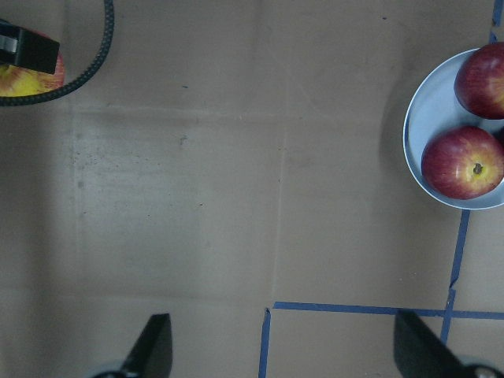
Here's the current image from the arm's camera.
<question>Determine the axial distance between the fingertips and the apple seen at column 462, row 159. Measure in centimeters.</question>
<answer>Approx. 22.4cm</answer>
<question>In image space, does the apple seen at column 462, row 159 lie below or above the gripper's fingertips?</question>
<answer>Above</answer>
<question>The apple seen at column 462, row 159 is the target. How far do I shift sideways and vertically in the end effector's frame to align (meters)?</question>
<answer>Right 0.200m, up 0.067m</answer>
